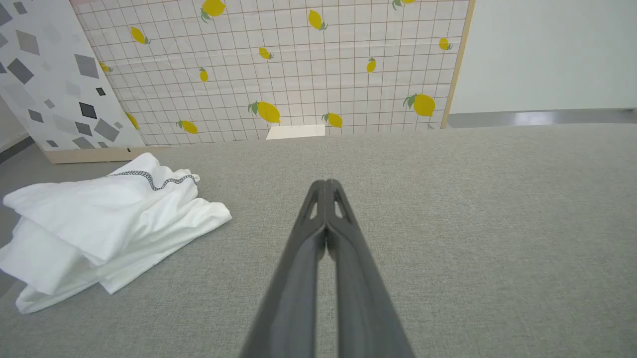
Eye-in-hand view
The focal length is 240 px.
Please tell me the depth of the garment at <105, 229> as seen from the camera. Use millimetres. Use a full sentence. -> The distance between the lens and the garment at <105, 229> is 194 mm.
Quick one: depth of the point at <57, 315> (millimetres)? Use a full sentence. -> In camera coordinates, the point at <57, 315> has a depth of 214 mm.
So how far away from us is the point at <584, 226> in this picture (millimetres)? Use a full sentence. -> Along the camera's viewing axis, the point at <584, 226> is 239 mm out.
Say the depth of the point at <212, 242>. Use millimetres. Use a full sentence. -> The point at <212, 242> appears at a camera distance of 263 mm.
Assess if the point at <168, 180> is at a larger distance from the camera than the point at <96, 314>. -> Yes
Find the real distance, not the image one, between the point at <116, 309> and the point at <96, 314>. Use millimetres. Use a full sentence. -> The vector from the point at <116, 309> to the point at <96, 314> has a length of 19 mm.
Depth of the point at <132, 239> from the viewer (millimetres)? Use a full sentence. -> From the viewpoint of this photo, the point at <132, 239> is 213 mm away.
